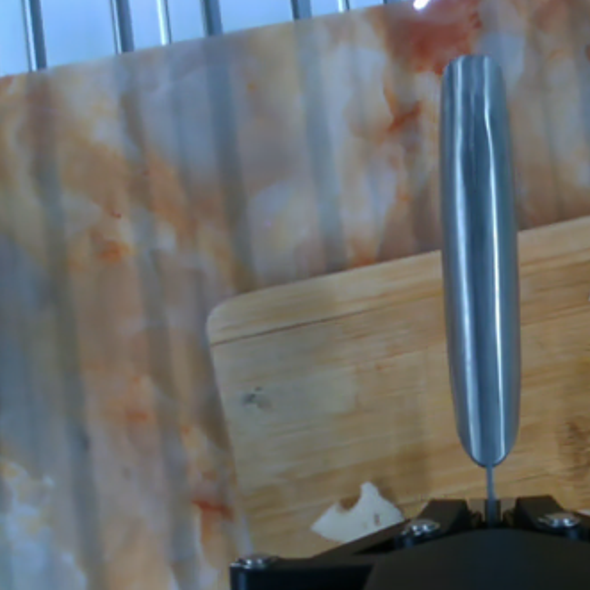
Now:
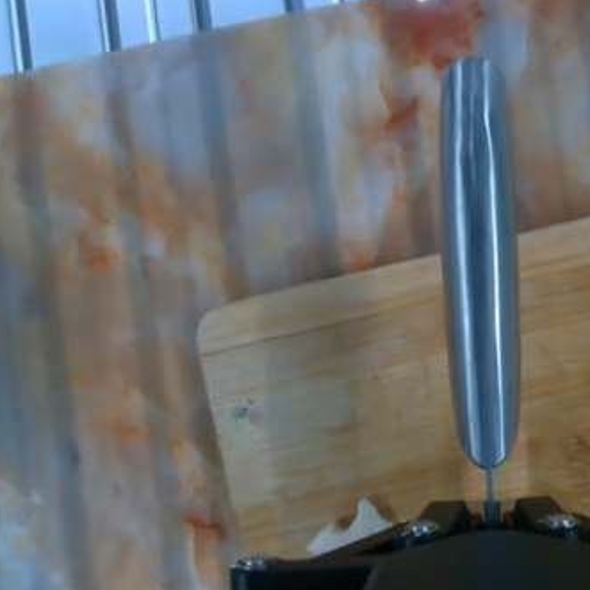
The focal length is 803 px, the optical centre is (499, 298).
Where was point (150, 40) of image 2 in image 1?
[162, 42]
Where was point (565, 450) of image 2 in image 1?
[558, 436]
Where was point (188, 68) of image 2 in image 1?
[198, 70]
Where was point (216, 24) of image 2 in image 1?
[226, 28]
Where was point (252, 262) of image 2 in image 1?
[259, 256]
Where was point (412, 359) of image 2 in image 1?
[414, 349]
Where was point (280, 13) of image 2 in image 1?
[288, 20]
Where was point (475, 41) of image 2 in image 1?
[474, 50]
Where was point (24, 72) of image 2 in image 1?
[38, 71]
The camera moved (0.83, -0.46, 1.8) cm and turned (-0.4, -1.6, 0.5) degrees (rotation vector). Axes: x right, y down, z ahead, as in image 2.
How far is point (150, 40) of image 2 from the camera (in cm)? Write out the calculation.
Match in image 1: (162, 42)
Lens distortion: small
Corrected for the turn = (162, 42) rotated by (0.4, 1.6, -0.5) degrees = (185, 42)
Parallax in x = 185 - 150 = 35 px
Pixels from centre = 185 - 499 = -314 px
Depth = (focal length * move right - pixels from centre * move ahead) / parallax = (803 * 0.83 - (-314) * 1.8) / 35 = (666.49 - (-565.2)) / 35 = 1231.69 / 35 = 35.2 cm
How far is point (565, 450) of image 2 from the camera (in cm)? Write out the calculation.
Match in image 1: (558, 436)
Lens distortion: small
Corrected for the turn = (558, 436) rotated by (0.4, 1.6, -0.5) degrees = (582, 430)
Parallax in y = 430 - 450 = -20 px
Pixels from centre = 430 - 298 = 132 px
Depth = (focal length * move down - pixels from centre * move ahead) / parallax = (803 * (-0.46) - 132 * 1.8) / (-20) = (-369.38 - 237.6) / (-20) = -606.98 / (-20) = 30.3 cm
